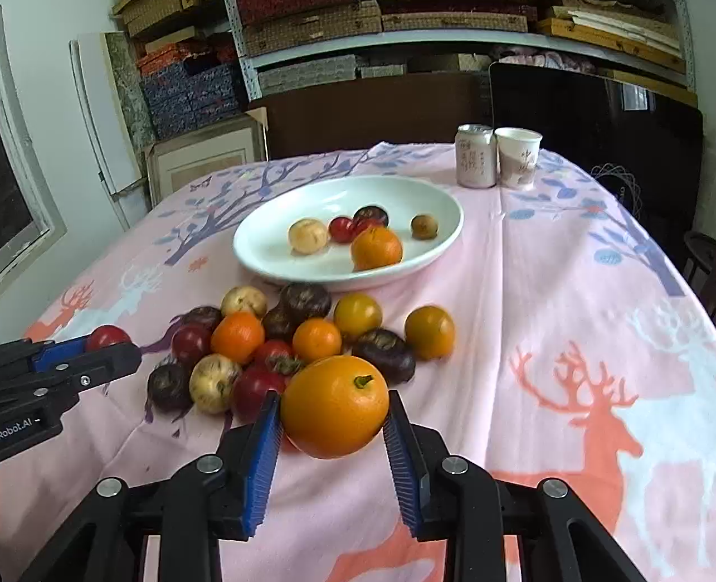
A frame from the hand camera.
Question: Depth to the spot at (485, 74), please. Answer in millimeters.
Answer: ~994 millimetres

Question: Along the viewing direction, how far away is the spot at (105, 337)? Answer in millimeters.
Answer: ~153 millimetres

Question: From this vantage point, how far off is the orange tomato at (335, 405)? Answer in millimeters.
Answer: ~100 millimetres

